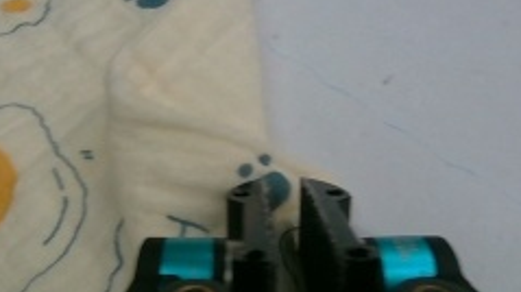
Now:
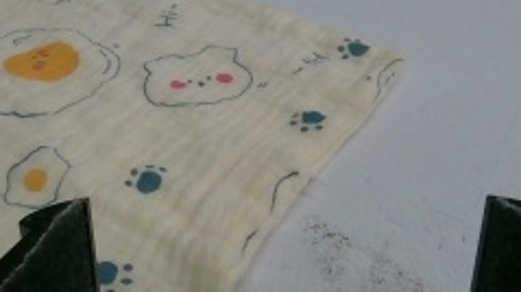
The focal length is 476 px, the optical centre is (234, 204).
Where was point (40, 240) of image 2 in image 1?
on the gripper
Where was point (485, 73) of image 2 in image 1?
out of view
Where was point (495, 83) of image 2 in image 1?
out of view
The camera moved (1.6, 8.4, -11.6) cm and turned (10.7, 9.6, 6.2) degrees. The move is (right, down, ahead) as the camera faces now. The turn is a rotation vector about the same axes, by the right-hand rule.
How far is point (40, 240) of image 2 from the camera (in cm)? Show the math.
Match in image 1: it moves with the camera, so can't triangulate
Depth by eye ≈ 8.0 cm
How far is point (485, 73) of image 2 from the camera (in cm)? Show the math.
Match in image 1: out of view, so can't triangulate
Depth by eye ≈ 24.2 cm
